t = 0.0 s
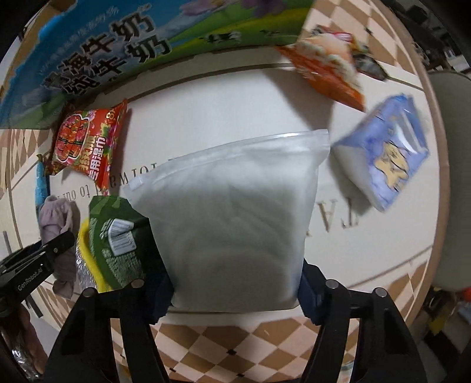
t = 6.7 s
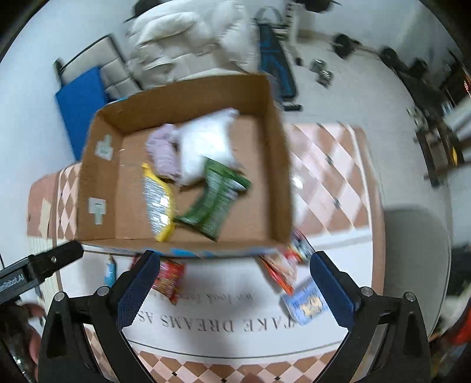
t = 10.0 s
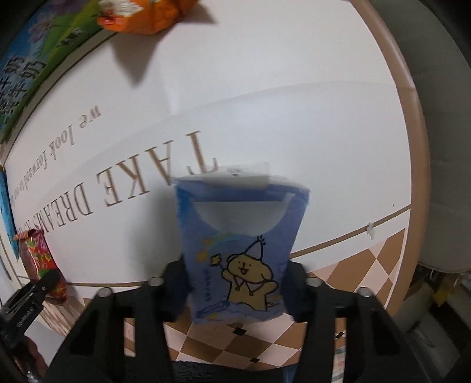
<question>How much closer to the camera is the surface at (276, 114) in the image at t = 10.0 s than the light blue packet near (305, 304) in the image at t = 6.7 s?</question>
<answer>0.175 m</answer>
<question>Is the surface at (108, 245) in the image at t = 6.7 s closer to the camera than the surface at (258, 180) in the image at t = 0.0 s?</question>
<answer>no</answer>
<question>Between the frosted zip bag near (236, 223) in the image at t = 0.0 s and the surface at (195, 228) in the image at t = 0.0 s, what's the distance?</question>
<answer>roughly 0.018 m</answer>
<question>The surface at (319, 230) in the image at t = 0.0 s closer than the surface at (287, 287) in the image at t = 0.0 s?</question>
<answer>no</answer>
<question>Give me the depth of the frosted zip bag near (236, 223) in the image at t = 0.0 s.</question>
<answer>roughly 0.077 m</answer>
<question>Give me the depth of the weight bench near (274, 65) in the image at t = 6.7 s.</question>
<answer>roughly 1.011 m</answer>
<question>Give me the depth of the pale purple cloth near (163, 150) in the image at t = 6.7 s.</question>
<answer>roughly 0.289 m</answer>
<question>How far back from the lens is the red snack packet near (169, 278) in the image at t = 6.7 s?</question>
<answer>roughly 0.274 m</answer>
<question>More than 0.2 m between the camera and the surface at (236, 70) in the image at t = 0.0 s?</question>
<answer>no</answer>
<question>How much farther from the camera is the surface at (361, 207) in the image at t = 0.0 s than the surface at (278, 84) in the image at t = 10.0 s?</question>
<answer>0.039 m</answer>
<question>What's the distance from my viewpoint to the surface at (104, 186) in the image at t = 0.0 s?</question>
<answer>roughly 0.113 m</answer>
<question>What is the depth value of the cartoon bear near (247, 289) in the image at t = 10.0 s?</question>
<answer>roughly 0.087 m</answer>
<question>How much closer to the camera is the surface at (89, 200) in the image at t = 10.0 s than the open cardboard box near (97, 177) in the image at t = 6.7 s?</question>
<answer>0.183 m</answer>
